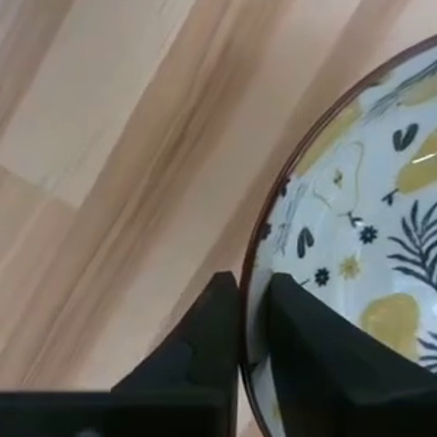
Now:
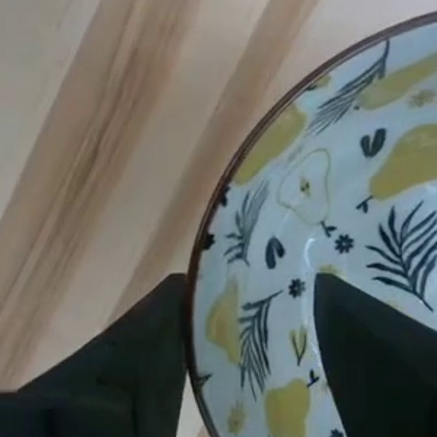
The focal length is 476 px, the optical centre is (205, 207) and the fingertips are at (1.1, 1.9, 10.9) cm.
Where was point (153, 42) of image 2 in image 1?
[246, 37]
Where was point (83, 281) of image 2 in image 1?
[161, 257]
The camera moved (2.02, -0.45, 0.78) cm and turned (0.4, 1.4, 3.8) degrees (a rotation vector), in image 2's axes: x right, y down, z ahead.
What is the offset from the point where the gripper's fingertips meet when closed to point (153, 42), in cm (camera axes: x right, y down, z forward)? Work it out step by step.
Same point in image 1: (246, 37)
Lens distortion: small
Corrected for the turn = (246, 37) rotated by (-0.4, -1.4, -3.8) degrees = (223, 39)
Shift in x = 223 - 153 = 70 px
Pixels from centre = 223 - 205 = 18 px
Depth = (focal length * move right - pixels from centre * move ahead) / shift = (476 * 2.02 - 18 * 0.78) / 70 = (961.52 - 14.04) / 70 = 947.48 / 70 = 13.5 cm
Right of the camera = (x - centre x) * depth / focal length = (153 - 205) * 13.5 / 476 = -1.5 cm
Down from the camera = (y - centre y) * depth / focal length = (42 - 207) * 13.5 / 476 = -4.7 cm
Offset = (right, down, depth) - fingertips = (-1.5, -4.7, 13.5) - (1.1, 1.9, 10.9) = (-2.6, -6.6, 2.6) cm
Between the fingers? no
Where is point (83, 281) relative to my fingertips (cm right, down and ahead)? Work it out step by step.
Same point in image 1: (161, 257)
Lens distortion: small
Corrected for the turn = (161, 257) rotated by (-0.4, -1.4, -3.8) degrees = (153, 264)
Shift in x = 153 - 83 = 70 px
Pixels from centre = 153 - 205 = -52 px
Depth = (focal length * move right - pixels from centre * move ahead) / shift = (476 * 2.02 - (-52) * 0.78) / 70 = (961.52 - (-40.56)) / 70 = 1002.08 / 70 = 14.3 cm
Right of the camera = (x - centre x) * depth / focal length = (83 - 205) * 14.3 / 476 = -3.7 cm
Down from the camera = (y - centre y) * depth / focal length = (281 - 207) * 14.3 / 476 = 2.2 cm
Offset = (right, down, depth) - fingertips = (-3.7, 2.2, 14.3) - (1.1, 1.9, 10.9) = (-4.8, 0.3, 3.4) cm
Between the fingers? no
